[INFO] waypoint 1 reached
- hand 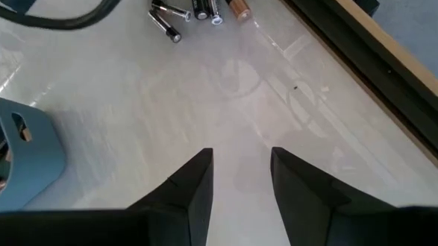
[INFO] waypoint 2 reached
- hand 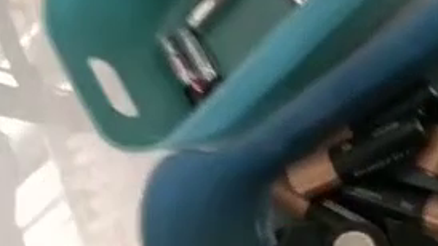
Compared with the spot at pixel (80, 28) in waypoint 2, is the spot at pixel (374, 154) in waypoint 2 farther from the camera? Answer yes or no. No.
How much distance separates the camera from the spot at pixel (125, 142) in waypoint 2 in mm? About 195 mm.
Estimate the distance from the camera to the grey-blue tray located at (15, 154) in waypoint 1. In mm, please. About 201 mm.
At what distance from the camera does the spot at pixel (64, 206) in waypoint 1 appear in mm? About 254 mm.
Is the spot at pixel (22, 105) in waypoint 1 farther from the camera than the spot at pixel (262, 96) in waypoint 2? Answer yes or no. Yes.
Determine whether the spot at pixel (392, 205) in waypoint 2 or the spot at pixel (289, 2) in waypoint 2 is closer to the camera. The spot at pixel (392, 205) in waypoint 2.
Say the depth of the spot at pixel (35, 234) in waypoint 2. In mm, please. About 312 mm.
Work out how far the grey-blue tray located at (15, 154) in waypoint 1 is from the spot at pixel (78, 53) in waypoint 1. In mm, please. About 125 mm.
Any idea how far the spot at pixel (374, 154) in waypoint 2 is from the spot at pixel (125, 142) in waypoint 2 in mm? About 89 mm.
